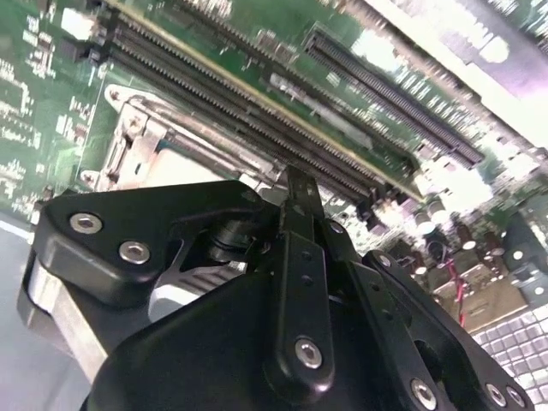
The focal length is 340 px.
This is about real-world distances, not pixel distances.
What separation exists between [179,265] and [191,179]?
0.081m

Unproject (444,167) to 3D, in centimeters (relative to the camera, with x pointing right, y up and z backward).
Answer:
(8.2, 1.7, -16.0)

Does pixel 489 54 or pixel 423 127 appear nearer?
pixel 489 54

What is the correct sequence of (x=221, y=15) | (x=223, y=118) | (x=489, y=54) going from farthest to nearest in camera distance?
1. (x=223, y=118)
2. (x=221, y=15)
3. (x=489, y=54)

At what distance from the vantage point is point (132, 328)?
6.7cm

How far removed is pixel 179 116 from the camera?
15.5 centimetres

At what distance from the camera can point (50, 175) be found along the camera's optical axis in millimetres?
189

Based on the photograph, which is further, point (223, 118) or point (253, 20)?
point (223, 118)

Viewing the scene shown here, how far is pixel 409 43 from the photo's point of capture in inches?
2.56

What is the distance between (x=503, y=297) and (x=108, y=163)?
0.704 ft

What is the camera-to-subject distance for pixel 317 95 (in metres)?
0.142

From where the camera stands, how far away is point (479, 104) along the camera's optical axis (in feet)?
0.231

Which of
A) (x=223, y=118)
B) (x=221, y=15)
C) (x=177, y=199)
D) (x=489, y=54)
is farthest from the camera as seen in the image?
(x=223, y=118)

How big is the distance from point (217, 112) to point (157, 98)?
28 mm

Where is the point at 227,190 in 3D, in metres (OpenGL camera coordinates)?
(-0.015, 0.004, -0.109)

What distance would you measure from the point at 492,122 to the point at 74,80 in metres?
0.162

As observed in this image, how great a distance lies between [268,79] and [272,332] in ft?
0.295

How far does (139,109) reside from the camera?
0.153 meters

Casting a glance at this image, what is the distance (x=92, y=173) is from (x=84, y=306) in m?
0.137

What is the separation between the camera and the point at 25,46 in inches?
5.65

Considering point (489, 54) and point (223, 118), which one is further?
point (223, 118)

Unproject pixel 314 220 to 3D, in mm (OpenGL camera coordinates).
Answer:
(15, -6, -125)

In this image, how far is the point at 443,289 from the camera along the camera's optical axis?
0.633 ft
